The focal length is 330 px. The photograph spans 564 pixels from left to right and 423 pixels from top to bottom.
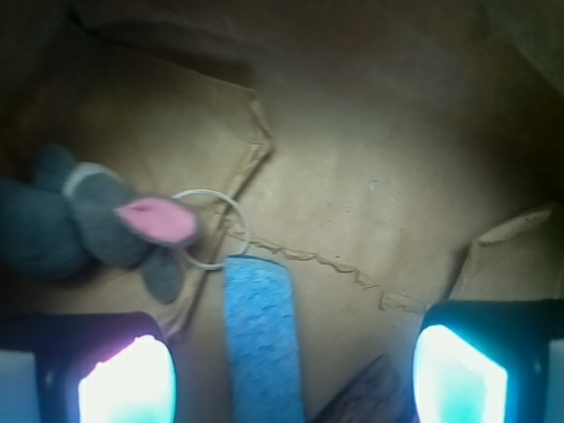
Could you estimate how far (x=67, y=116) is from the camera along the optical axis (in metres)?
0.141

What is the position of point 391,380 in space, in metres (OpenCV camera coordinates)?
(0.045, 0.069, 0.129)

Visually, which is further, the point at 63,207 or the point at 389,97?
the point at 389,97

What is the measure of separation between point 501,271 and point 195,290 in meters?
0.128

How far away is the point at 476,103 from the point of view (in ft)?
0.418

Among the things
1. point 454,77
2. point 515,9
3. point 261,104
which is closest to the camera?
point 515,9

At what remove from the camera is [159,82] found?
0.470 feet

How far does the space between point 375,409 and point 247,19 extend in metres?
0.163

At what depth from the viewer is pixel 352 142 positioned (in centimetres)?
14.5

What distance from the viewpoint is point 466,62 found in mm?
114

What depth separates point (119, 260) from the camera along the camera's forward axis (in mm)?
117

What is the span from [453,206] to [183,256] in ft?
0.385

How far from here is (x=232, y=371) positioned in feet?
0.371

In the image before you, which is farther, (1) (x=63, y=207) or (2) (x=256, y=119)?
(2) (x=256, y=119)

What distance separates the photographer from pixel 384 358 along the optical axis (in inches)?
5.23

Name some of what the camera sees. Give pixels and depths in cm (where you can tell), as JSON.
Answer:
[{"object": "thin metal ring", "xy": [210, 230]}, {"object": "dark wood shard", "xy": [356, 414], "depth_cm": 12.5}, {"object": "grey plush mouse", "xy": [84, 220], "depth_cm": 10.6}, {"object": "brown bag floor", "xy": [391, 206], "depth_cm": 14.2}, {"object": "blue sponge", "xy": [263, 348], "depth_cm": 11.4}]

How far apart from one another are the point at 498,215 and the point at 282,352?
0.111m

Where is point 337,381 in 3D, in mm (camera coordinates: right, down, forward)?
(23, 70, 132)
